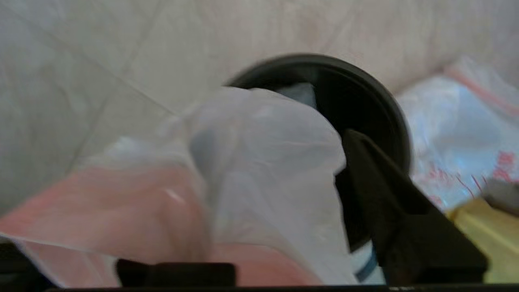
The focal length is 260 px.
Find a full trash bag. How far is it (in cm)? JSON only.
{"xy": [458, 129], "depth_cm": 42.9}
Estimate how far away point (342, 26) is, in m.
0.50
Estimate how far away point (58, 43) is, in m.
0.50
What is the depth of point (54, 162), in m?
0.55
